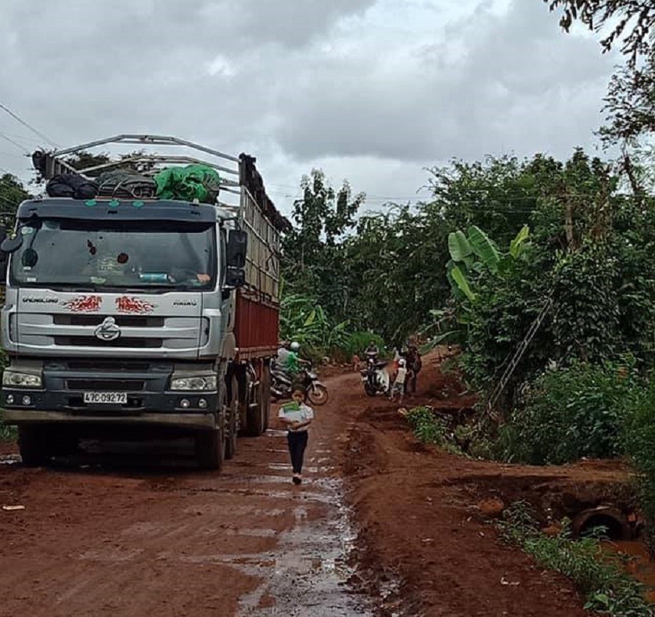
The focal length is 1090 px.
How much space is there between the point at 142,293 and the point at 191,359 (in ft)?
2.97

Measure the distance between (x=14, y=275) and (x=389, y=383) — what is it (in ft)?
67.9

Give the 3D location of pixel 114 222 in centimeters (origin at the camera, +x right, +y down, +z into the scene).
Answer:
(-241, -97, 1239)

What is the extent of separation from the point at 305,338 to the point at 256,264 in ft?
77.0

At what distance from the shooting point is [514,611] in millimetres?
6398

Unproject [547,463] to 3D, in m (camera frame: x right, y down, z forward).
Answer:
(3.19, 2.25, 15.86)

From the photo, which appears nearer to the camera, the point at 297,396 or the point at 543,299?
the point at 297,396

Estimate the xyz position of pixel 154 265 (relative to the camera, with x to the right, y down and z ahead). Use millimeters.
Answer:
(-1939, -483, 12266)

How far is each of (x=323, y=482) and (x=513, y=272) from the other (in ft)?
32.3

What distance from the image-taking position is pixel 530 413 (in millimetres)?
16969

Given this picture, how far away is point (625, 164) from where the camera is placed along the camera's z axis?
10586 mm

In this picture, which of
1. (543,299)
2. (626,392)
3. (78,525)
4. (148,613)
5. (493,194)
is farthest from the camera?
(493,194)

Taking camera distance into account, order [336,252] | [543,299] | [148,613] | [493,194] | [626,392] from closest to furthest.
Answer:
[148,613] → [626,392] → [543,299] → [493,194] → [336,252]

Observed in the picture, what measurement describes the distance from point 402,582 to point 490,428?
48.9 feet

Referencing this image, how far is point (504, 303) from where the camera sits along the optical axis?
2042 centimetres

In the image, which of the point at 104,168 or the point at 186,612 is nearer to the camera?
the point at 186,612

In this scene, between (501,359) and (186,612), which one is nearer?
(186,612)

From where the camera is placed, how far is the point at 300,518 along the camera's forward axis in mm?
10094

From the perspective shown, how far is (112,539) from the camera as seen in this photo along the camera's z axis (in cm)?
856

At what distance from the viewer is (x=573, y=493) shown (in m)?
11.7

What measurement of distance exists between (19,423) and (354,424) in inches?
454

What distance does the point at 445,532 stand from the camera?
29.7 feet

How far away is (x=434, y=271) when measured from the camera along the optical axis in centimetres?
3316
